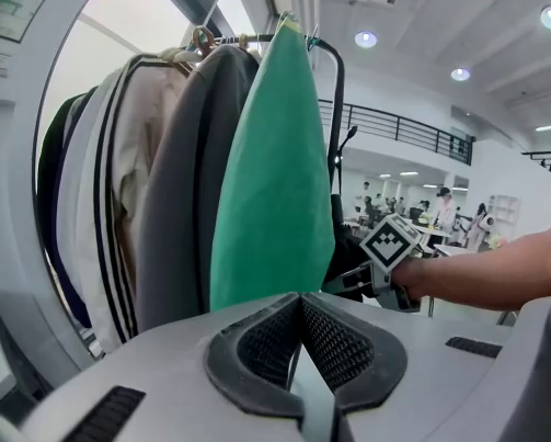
Prompt: In three-dimensional space, how far apart are the spot at column 250, row 235 and the spot at column 276, row 202?
Response: approximately 0.037 metres

Prompt: Verify: the spot at column 247, row 66 has smaller depth from the camera than the spot at column 295, row 66. True or false?
Response: false

Prompt: Which is further off, the spot at column 219, row 278 or the spot at column 434, row 143?
Response: the spot at column 434, row 143

Prompt: Tell me how far into the scene the spot at column 250, row 235 sits, measured from the camera.
Response: approximately 0.145 metres

Prompt: Compute the norm of the vector from the spot at column 219, row 278 to the spot at column 295, row 66.
Response: approximately 0.222 metres

Prompt: Taking 9 metres as the threshold, is the spot at column 398, row 174 beyond it from the camera? True or false?
Response: false

Prompt: Taking depth into account, what's the distance between the spot at column 398, row 174 and the spot at column 247, row 66?
Response: approximately 5.519 metres

